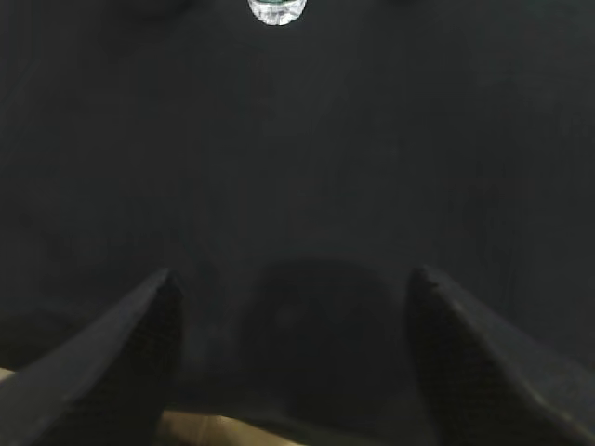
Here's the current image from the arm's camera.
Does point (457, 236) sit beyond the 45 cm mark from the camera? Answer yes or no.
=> No.
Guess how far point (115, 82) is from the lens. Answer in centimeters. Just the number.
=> 37.4
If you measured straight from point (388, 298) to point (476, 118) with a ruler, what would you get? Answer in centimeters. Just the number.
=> 15.1
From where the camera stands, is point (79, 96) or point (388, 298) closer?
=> point (388, 298)
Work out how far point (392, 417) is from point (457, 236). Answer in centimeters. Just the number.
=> 11.4
